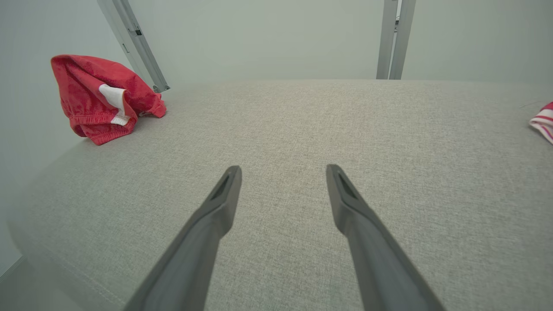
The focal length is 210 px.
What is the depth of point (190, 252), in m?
0.063
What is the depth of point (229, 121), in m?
0.360
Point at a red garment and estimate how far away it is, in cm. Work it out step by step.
Pixel: (106, 95)
Opposite edges: (94, 57), (124, 134)
Apparent size = sqrt((124 - 94)^2 + (134 - 57)^2) = 83 px
Actual size: about 14.6 cm
Depth = focal length * actual size / apparent size = 210 * 14.6 / 83 = 36.9 cm
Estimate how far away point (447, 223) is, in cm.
17.3
